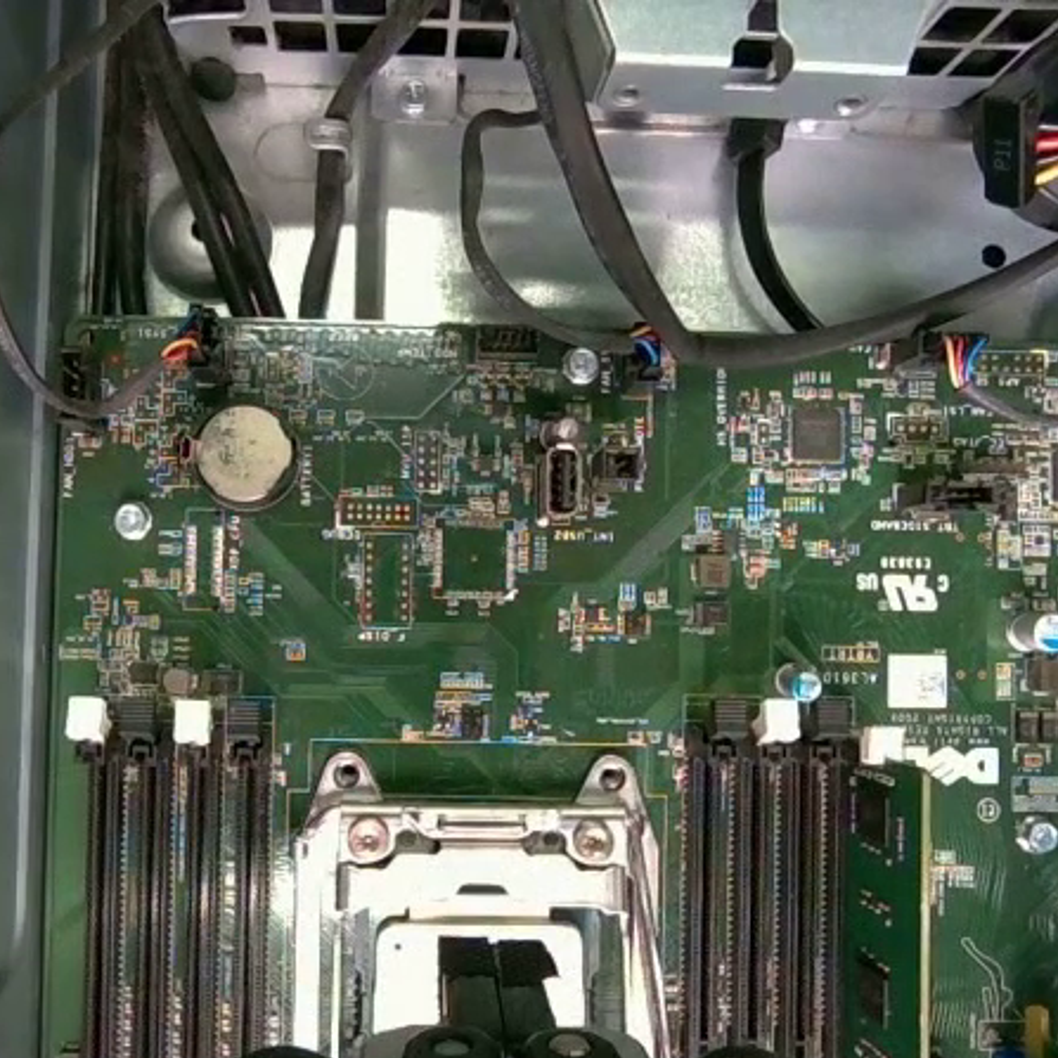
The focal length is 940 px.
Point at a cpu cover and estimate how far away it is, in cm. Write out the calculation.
Location: (484, 834)
Edge pixels: (294, 909), (658, 916)
Size in pixels = sqrt((658 - 294)^2 + (916 - 909)^2) = 364 px
True size ≈ 7.6 cm
Distance from the camera = focal length * true size / size in pixels = 940 * 7.6 / 364 = 19.6 cm
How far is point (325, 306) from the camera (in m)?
0.22
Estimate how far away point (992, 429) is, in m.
0.20
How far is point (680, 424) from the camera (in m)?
0.20
